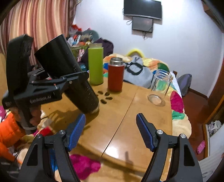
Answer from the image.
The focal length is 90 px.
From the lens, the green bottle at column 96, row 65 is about 34 centimeters away.
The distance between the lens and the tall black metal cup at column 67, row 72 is 13 centimeters.
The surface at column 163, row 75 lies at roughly 25 centimeters from the camera.
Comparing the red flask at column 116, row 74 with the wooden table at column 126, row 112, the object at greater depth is the red flask.
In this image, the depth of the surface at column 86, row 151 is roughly 17 centimeters.
